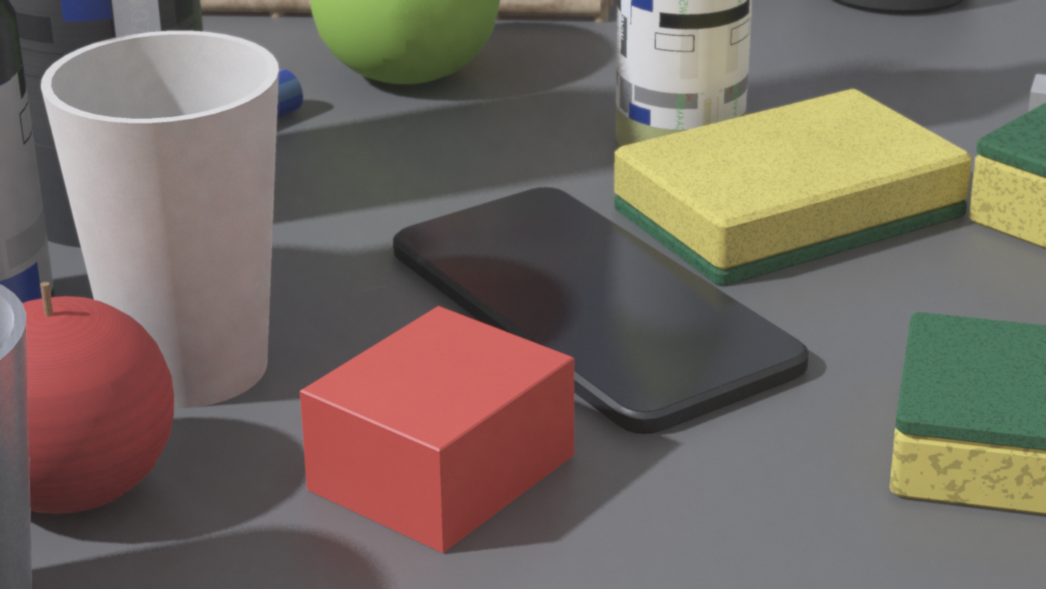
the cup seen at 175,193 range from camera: 61.8 centimeters
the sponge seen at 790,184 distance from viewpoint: 74.4 centimeters
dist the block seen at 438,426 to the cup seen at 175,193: 11.0 centimeters
